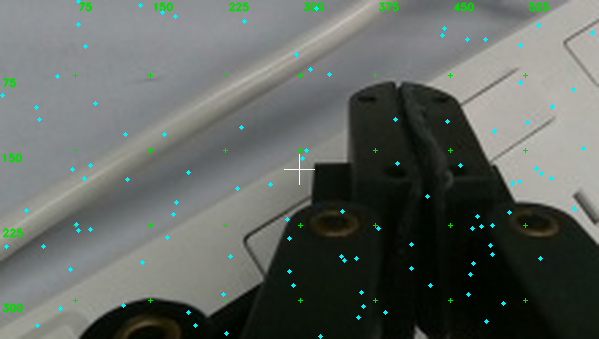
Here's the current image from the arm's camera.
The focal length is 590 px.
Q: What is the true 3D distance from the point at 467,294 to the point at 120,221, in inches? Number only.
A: 3.2
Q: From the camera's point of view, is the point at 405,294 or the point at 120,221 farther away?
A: point at 120,221
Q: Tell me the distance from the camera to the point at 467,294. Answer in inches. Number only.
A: 3.1
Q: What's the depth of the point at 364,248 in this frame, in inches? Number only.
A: 2.7
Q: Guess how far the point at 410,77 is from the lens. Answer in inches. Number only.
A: 6.1
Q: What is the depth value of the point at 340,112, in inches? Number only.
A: 5.9
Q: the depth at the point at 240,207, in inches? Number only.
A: 4.4
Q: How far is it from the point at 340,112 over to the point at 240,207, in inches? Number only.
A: 1.9
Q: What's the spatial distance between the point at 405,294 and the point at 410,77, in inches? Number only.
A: 3.3
